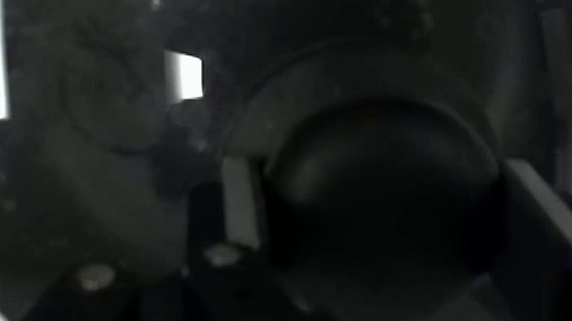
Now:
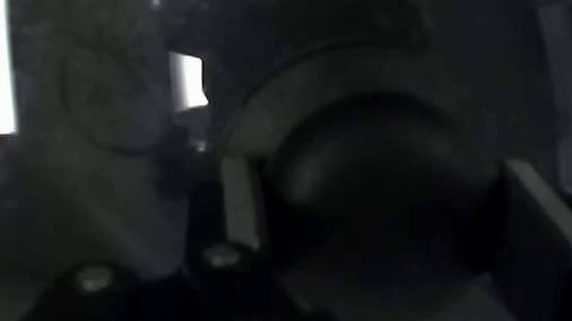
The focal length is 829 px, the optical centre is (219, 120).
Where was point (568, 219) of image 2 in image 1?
on the gripper
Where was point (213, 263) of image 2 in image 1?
on the gripper
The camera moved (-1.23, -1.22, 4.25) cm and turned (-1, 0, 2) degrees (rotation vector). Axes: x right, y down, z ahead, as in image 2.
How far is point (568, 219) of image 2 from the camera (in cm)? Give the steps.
Match in image 1: it moves with the camera, so can't triangulate
Depth by eye ≈ 14.1 cm
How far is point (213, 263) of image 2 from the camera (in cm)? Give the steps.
Match in image 1: it moves with the camera, so can't triangulate
Depth by eye ≈ 12.4 cm
